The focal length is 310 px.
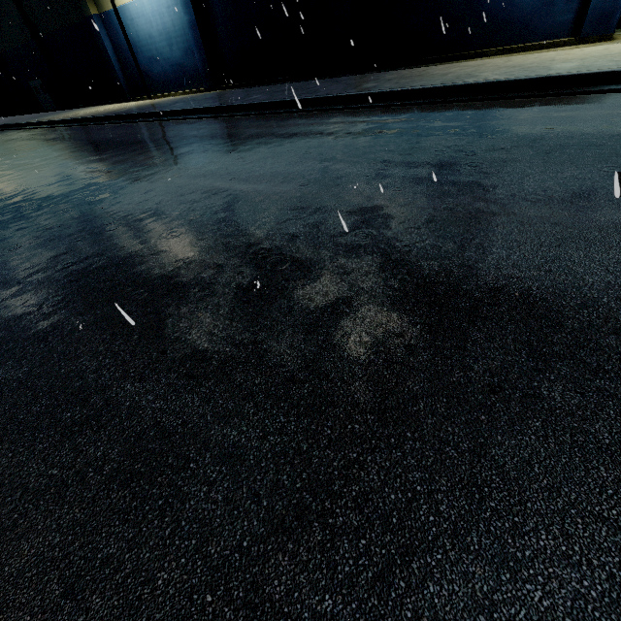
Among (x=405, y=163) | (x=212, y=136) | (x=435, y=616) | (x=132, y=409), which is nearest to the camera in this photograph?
(x=435, y=616)

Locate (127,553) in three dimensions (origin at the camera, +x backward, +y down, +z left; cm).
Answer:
(-117, 91, 69)

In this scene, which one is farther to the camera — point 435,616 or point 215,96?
point 215,96

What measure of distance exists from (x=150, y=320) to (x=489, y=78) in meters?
8.96

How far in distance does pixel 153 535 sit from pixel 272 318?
1.25m

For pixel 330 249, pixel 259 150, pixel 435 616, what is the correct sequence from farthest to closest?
pixel 259 150, pixel 330 249, pixel 435 616

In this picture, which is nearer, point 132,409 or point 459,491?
point 459,491

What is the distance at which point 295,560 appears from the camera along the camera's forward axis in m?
1.08

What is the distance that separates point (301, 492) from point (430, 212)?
8.78ft

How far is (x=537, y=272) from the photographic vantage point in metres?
2.08

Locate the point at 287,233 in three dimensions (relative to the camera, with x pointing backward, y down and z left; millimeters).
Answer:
(-3043, -756, 223)

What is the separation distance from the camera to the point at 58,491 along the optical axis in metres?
1.38

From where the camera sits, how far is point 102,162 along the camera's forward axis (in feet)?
23.7

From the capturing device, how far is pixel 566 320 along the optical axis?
1.73m

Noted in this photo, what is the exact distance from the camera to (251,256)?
2.78 m

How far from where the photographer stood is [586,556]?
3.23 ft

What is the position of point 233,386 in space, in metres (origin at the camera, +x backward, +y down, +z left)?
(-1.70, 0.42, 0.42)

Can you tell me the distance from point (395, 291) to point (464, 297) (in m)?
0.43

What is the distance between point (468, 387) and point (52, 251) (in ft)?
14.2

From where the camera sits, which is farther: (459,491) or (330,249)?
(330,249)

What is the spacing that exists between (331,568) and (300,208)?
3.17 meters

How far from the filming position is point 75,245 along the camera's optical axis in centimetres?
357

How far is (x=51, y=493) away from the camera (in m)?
1.38
